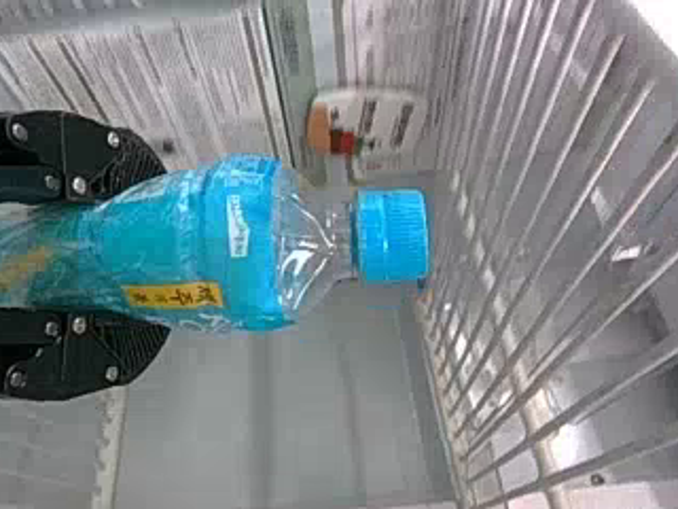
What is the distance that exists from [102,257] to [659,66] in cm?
13.7

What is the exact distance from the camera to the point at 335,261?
0.116m

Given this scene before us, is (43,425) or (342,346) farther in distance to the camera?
(342,346)

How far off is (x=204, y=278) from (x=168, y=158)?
207mm

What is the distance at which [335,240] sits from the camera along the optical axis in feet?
0.380

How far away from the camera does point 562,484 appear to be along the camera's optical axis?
0.629ft

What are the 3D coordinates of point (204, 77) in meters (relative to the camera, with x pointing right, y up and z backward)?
(-0.073, 0.095, -0.243)

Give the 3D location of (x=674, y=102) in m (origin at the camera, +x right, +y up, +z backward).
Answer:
(0.067, 0.030, -0.094)

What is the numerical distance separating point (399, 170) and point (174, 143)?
149 mm

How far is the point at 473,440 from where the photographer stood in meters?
0.327

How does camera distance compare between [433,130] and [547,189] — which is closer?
[547,189]

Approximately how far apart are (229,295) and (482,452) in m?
0.261

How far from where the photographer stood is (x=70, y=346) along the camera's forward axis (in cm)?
12.3

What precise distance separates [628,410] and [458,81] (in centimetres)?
31.3

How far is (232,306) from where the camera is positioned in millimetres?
109

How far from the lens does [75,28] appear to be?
8.33 inches

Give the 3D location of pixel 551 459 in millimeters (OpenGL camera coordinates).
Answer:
(90, -87, -200)

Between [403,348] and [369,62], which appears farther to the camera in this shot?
[403,348]

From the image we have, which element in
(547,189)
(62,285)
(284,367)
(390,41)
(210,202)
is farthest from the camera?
(284,367)

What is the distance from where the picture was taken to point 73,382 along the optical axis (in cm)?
12.4

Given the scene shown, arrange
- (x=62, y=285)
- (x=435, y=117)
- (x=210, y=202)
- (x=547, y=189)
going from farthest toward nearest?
(x=435, y=117), (x=547, y=189), (x=62, y=285), (x=210, y=202)

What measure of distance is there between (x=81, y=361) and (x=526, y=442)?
18.2 centimetres

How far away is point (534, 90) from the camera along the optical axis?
0.564 ft
